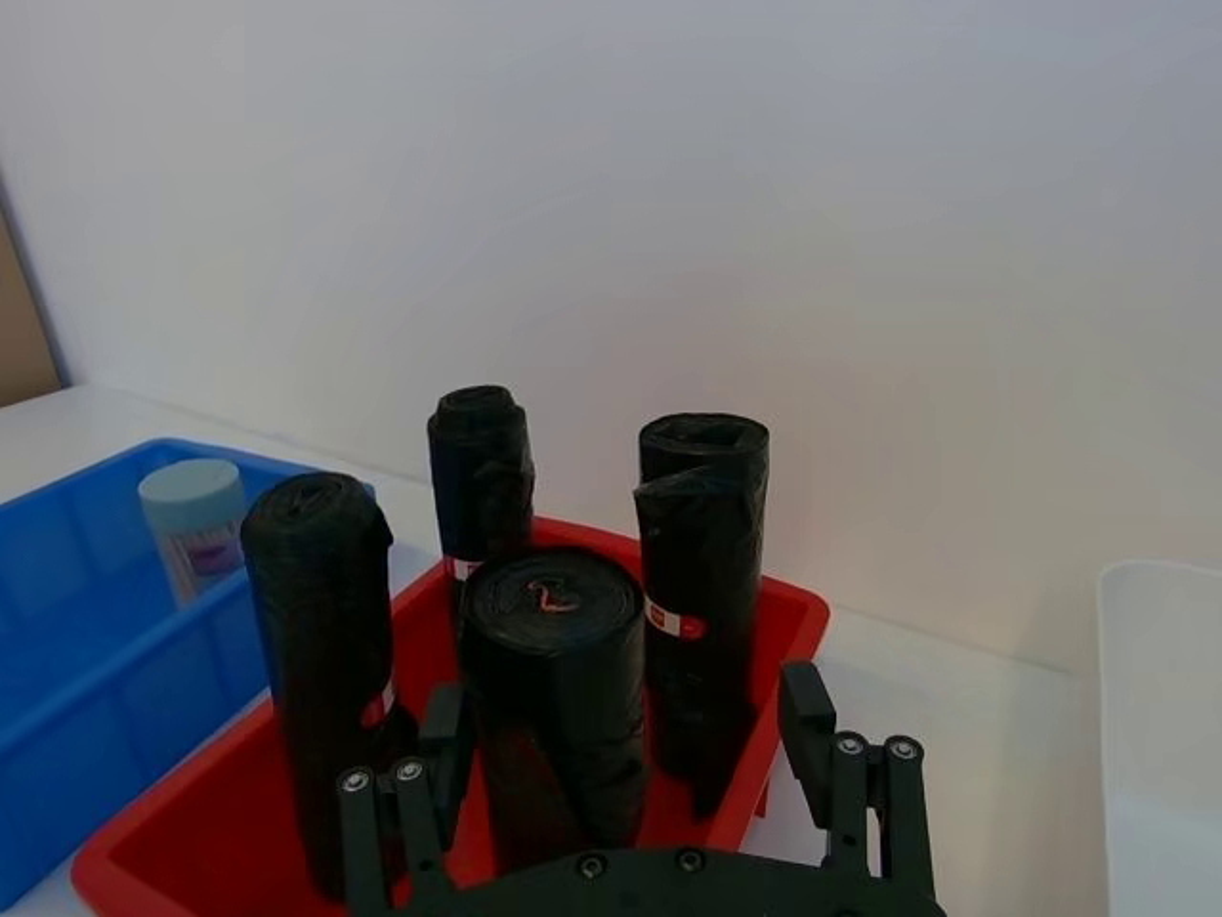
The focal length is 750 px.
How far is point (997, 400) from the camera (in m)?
0.361
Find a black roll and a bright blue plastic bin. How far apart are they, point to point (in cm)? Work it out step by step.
Black roll: at (316, 535), depth ≈ 21.1 cm
Bright blue plastic bin: at (121, 679), depth ≈ 30.0 cm
Gap in the image plane ≈ 13.2 cm
Depth gap = 30.0 − 21.1 = 8.9 cm
Total distance = √(gap in the image plane² + depth gap²) = √(13.2² + 8.9²) = 15.9 cm
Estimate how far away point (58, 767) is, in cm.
28.2
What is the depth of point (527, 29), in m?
0.401
